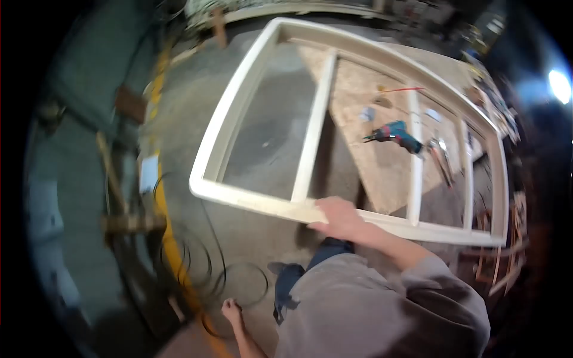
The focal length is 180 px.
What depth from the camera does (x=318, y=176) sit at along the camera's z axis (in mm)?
1482

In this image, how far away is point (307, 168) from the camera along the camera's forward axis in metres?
0.602

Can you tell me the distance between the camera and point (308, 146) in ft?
2.029

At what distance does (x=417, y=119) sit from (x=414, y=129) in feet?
0.206

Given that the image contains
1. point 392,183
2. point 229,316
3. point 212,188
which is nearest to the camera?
point 212,188

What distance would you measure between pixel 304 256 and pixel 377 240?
3.633 ft

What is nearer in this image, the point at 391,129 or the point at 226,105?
the point at 226,105

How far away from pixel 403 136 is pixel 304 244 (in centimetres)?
106.6

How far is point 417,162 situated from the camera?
0.668m

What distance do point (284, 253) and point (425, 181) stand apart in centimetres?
113.1

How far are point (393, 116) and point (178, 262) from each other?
1803mm

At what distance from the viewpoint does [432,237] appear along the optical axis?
520 millimetres

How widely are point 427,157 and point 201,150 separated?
3.046ft

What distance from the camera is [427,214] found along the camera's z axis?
5.367 ft

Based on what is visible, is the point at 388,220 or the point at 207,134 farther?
the point at 388,220

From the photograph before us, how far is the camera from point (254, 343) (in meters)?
0.414

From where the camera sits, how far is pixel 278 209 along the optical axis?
473mm

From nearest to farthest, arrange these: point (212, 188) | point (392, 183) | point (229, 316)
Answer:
point (212, 188)
point (229, 316)
point (392, 183)

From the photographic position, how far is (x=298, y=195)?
58.9 centimetres

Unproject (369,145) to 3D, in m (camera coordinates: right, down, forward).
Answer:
(0.259, -0.153, 0.703)

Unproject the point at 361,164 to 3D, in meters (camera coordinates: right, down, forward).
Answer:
(0.215, -0.072, 0.677)

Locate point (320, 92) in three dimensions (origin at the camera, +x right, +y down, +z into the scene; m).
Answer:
(0.060, -0.363, 0.669)

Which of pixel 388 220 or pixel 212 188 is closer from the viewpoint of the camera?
pixel 212 188
